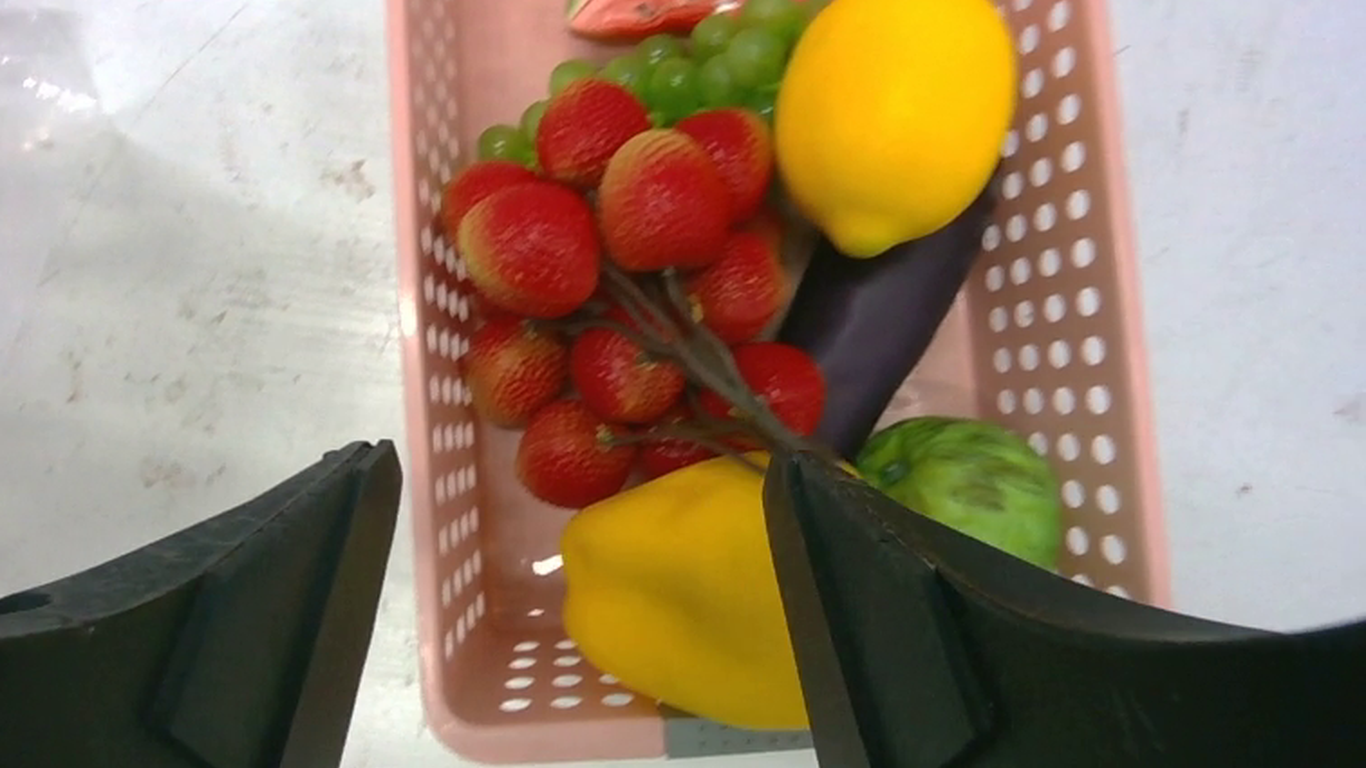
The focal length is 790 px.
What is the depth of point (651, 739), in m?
0.214
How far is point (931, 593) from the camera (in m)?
0.079
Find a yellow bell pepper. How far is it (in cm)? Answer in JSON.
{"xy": [671, 606], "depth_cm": 20.5}
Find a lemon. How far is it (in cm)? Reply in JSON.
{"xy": [895, 105], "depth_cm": 21.0}
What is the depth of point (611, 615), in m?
0.218
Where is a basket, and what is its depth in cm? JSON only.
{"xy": [1032, 362], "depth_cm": 26.7}
